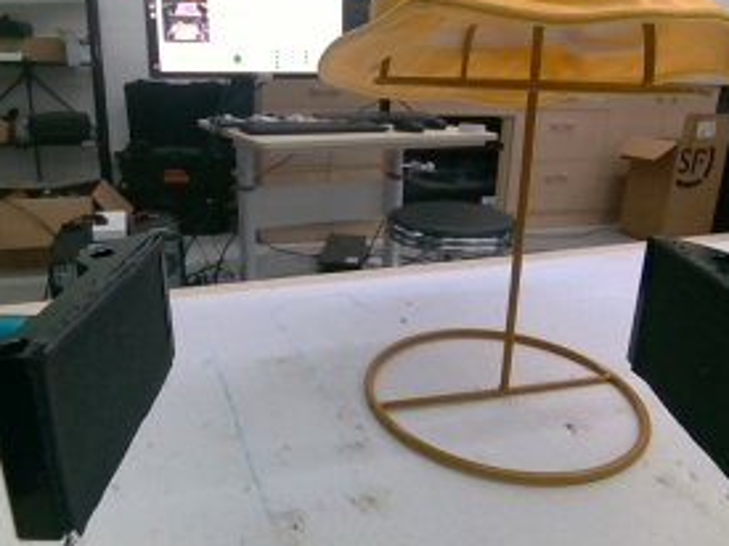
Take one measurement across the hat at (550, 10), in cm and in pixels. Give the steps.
Actual span ≈ 14.2 cm
Edge pixels: (372, 10), (725, 10)
Apparent span = 725 − 372 = 353 px
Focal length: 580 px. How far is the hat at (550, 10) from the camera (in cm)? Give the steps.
Distance = focal length × actual span / apparent span = 580 × 14.2 / 353 = 23.3 cm
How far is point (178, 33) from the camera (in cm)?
167.2
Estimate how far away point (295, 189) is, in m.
1.989
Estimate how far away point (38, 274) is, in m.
2.361
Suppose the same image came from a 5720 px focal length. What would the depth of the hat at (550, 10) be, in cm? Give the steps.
Distance = focal length × actual span / apparent span = 5720 × 14.2 / 353 = 230.1 cm
